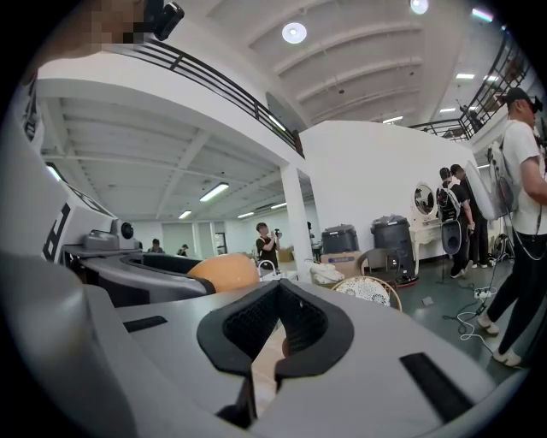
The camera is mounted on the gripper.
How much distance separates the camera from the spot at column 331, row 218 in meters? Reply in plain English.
It's 2.67 meters away.
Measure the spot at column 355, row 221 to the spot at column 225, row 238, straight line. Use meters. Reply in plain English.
They're about 4.58 meters apart.
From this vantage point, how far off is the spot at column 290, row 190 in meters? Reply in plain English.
Around 2.19 meters.
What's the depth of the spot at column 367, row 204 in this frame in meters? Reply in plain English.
The spot at column 367, row 204 sits about 2.25 meters away.
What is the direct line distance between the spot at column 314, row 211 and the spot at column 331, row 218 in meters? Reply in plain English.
It's about 2.56 meters.
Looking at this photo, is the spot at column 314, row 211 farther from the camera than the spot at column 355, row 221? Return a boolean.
True
